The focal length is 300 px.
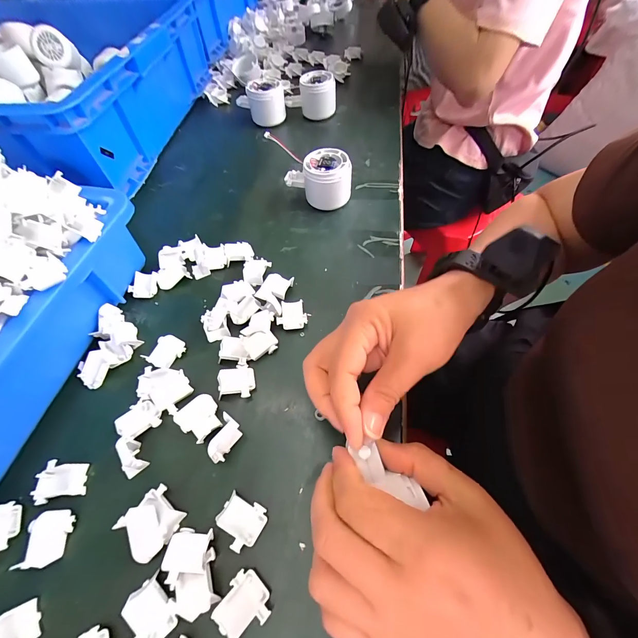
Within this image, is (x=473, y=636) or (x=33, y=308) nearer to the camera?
(x=473, y=636)

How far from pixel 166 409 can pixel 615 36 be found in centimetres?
260.9

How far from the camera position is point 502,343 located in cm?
38.8

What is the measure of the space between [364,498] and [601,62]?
2492mm

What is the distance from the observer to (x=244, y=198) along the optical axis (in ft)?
1.36

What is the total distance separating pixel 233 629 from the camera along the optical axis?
18.2 centimetres

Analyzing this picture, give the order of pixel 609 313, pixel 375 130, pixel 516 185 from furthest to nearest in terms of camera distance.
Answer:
pixel 516 185 > pixel 375 130 > pixel 609 313

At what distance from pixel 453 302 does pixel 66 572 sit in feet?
1.07

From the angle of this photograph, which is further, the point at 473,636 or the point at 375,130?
the point at 375,130

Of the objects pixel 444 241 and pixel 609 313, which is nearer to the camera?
pixel 609 313

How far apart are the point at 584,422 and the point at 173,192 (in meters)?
0.52

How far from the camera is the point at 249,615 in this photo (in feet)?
0.60

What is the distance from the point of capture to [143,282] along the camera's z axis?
0.33 meters

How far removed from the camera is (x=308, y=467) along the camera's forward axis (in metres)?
0.23

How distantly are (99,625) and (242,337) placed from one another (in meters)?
0.21

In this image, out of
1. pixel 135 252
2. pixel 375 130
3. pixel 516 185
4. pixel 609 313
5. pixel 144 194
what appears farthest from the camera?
pixel 516 185

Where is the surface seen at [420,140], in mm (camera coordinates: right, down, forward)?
(238, -417, 706)

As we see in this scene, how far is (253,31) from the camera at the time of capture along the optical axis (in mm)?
654

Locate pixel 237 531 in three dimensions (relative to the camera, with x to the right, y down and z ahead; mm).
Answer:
(-56, 146, 207)

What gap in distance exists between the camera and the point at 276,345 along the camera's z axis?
28.7cm

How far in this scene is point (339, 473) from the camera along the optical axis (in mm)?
174

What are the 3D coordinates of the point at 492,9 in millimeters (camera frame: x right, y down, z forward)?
(252, -451, 438)

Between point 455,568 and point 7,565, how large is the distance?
0.29 m
